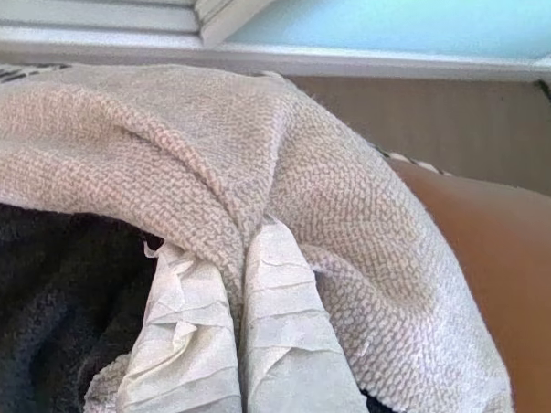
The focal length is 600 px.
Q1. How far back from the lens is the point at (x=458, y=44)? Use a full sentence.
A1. From the lens, the point at (x=458, y=44) is about 113.4 cm away.

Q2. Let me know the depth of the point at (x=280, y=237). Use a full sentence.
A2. The z-distance from the camera to the point at (x=280, y=237) is 11.3 cm.

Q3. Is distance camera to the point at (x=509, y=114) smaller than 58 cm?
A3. nope

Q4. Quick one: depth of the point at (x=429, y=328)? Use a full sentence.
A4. The camera sees the point at (x=429, y=328) at a depth of 12.6 cm.

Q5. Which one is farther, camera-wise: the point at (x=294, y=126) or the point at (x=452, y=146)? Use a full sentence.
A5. Checking the point at (x=294, y=126) against the point at (x=452, y=146), the farther from the camera turns out to be the point at (x=452, y=146).

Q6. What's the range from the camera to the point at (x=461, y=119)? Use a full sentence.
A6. The scene depth at the point at (x=461, y=119) is 126.6 cm.

